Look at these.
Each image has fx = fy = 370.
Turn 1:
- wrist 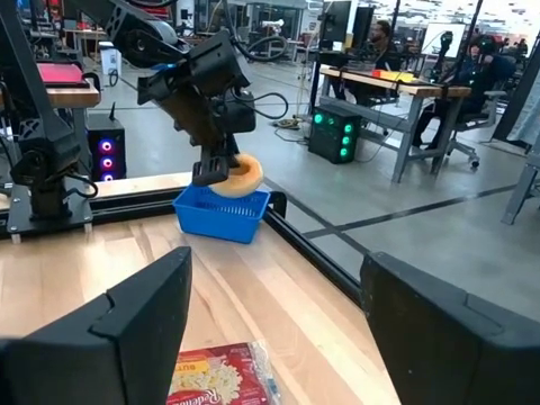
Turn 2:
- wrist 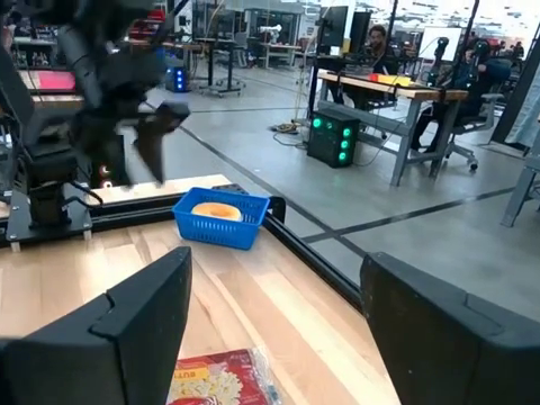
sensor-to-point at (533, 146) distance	259 centimetres
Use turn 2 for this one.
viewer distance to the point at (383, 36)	363 centimetres
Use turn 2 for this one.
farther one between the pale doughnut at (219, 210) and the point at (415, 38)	the point at (415, 38)
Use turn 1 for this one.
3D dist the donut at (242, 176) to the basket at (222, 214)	7 centimetres
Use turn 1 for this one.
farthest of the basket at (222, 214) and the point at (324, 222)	the point at (324, 222)
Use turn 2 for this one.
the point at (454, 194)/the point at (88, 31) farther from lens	the point at (454, 194)
